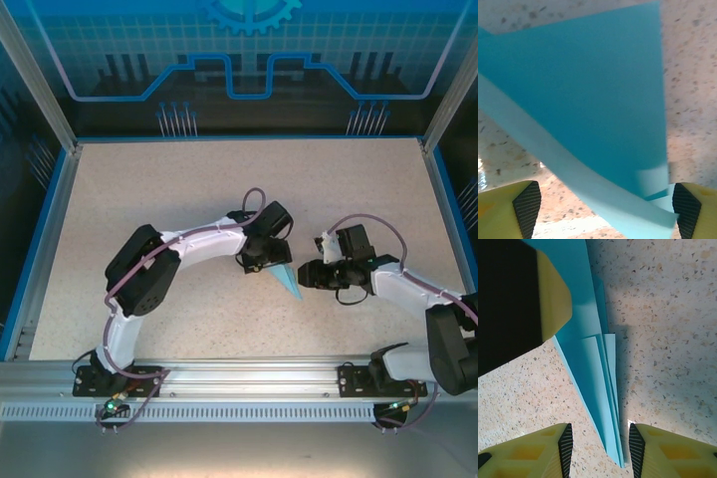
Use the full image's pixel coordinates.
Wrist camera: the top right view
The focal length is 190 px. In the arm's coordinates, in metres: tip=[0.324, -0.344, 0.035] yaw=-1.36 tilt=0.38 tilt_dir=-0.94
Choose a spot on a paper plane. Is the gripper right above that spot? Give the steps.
Paper plane: pixel (584, 99)
Where the gripper would land: (597, 172)
Gap right in the image ~ -0.006 m
Gap up in the image ~ 0.041 m
Image right, in the arm's axes = (cos(yaw), sin(yaw)) = (cos(-1.36), sin(-1.36)) = (0.209, -0.978)
Image up, in the arm's axes = (-sin(yaw), cos(yaw)) = (0.978, 0.209)
Move = gap right * image right + gap up * image up = -0.006 * (0.209, -0.978) + 0.041 * (0.978, 0.209) = (0.039, 0.014) m
Goal = tip + move = (0.324, -0.344) + (0.039, 0.014) = (0.363, -0.330) m
Length of the move = sqrt(0.039**2 + 0.014**2) = 0.041 m
Lined up (within 0.02 m)? 0.041 >= 0.02, so no
